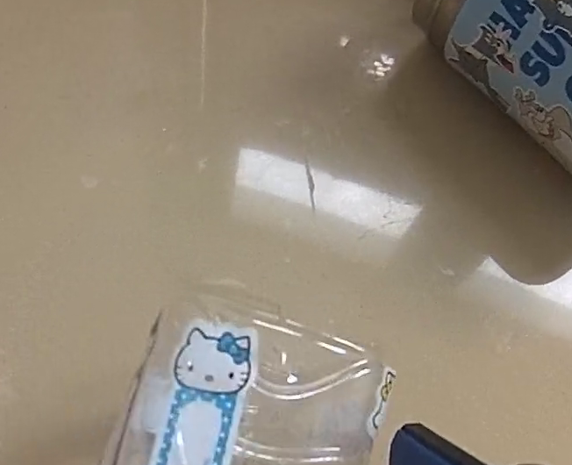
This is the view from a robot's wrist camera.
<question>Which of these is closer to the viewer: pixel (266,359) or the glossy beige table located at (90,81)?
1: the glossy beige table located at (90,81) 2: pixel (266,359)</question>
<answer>2</answer>
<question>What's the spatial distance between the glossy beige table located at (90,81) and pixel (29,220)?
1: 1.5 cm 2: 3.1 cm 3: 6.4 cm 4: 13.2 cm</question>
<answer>3</answer>
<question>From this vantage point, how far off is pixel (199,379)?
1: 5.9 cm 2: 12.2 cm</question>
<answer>2</answer>
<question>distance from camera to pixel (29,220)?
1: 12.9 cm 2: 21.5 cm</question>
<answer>2</answer>
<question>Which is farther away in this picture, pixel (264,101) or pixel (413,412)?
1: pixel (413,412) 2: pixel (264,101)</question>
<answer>2</answer>
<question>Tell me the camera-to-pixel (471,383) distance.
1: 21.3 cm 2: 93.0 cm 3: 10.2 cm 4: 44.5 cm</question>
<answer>1</answer>
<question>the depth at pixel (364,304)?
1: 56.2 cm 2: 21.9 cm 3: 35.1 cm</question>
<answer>2</answer>
